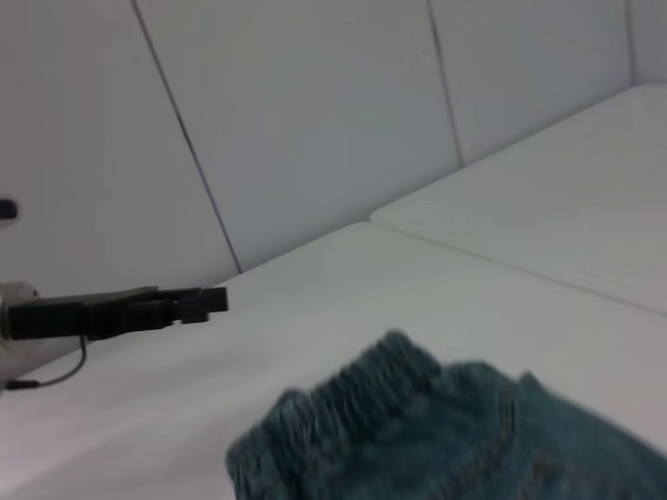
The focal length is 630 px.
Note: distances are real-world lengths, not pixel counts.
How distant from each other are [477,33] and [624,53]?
0.321 m

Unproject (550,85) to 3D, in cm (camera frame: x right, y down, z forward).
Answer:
(34.5, -27.2, 104.5)

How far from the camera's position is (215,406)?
1.894ft

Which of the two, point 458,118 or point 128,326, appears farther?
point 458,118

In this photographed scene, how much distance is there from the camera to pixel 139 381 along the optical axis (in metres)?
0.671

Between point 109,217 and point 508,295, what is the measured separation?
0.490 metres

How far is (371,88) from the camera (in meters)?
0.898

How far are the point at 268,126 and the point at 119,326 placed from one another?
0.440 m

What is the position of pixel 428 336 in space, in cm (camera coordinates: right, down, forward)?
(8.0, 7.8, 57.3)

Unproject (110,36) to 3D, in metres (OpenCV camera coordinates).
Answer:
(-0.261, -0.244, 0.725)

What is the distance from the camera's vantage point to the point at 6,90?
695 millimetres

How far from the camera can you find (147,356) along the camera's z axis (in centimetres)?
72.0

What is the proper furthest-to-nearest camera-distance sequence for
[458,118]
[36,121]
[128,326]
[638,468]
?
[458,118] → [36,121] → [128,326] → [638,468]

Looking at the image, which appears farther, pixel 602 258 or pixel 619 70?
pixel 619 70

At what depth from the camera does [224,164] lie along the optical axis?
835mm

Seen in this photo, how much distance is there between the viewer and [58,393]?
704mm

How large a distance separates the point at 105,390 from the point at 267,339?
18.0 centimetres

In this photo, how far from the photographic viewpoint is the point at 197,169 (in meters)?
0.820

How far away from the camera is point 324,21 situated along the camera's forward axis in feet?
2.741

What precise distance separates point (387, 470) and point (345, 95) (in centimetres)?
59.6

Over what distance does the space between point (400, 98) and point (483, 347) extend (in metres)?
0.499

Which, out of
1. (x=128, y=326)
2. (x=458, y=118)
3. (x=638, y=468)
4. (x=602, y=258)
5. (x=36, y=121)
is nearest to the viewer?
(x=638, y=468)

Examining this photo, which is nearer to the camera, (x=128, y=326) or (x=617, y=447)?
(x=617, y=447)
